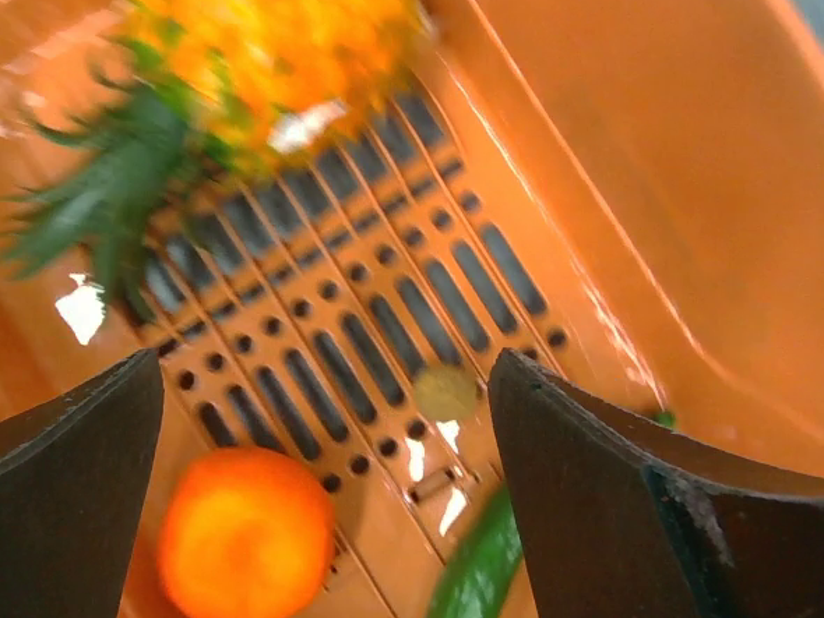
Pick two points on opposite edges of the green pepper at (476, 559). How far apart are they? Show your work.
True size ≈ 2.6 cm
Opposite edges: (455, 551), (514, 575)
Apparent size = √((514 - 455)² + (575 - 551)²) = 64 px
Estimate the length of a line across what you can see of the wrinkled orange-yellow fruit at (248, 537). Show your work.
True size ≈ 6.6 cm
Opposite edges: (159, 537), (333, 537)
Apparent size = 333 - 159 = 174 px
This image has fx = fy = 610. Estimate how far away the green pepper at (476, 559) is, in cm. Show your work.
Distance = focal length · true size / apparent size = 610 · 2.6 / 64 = 24.8 cm
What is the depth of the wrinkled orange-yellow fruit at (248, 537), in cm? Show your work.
Distance = focal length · true size / apparent size = 610 · 6.6 / 174 = 23.1 cm
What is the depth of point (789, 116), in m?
0.155
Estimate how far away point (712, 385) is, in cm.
24.7
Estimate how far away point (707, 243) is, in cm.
20.8
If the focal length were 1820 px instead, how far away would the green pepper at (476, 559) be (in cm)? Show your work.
Distance = focal length · true size / apparent size = 1820 · 2.6 / 64 = 73.9 cm
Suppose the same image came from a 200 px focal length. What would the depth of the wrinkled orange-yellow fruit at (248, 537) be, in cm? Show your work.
Distance = focal length · true size / apparent size = 200 · 6.6 / 174 = 7.6 cm
